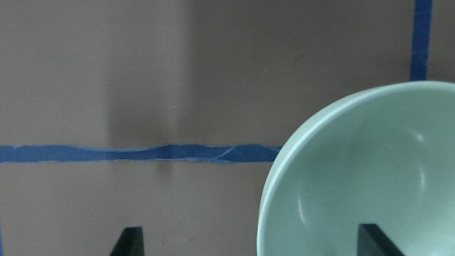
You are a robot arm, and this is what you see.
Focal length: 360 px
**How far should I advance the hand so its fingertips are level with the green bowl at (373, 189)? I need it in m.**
About 0.043 meters.

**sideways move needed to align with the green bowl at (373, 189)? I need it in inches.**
My estimate is 2.9 inches to the right.

